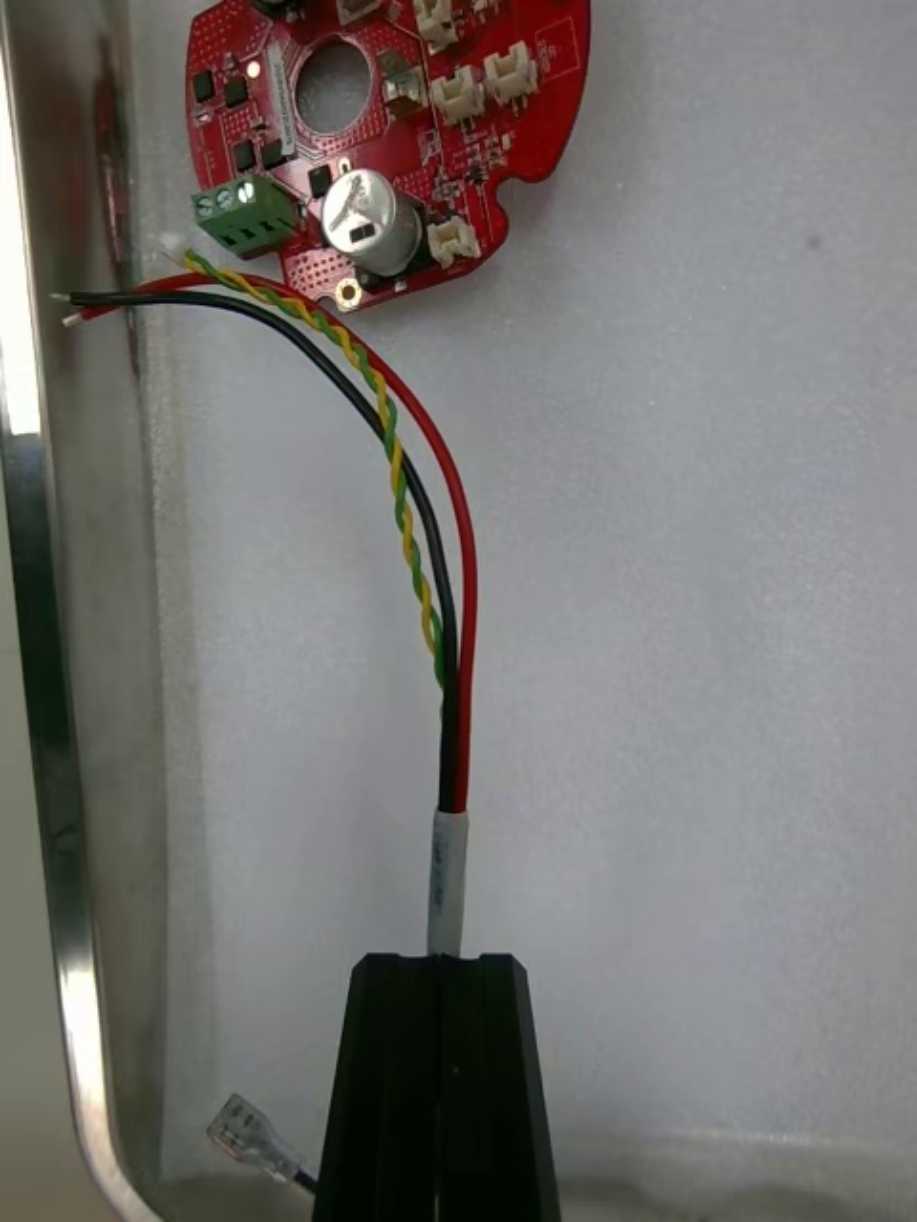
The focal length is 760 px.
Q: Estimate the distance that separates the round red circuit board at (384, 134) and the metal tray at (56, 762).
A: That's roughly 5.9 inches.
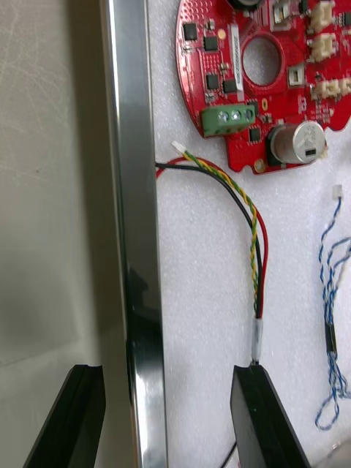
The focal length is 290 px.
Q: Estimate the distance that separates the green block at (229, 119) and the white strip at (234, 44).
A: That's roughly 1.2 inches.
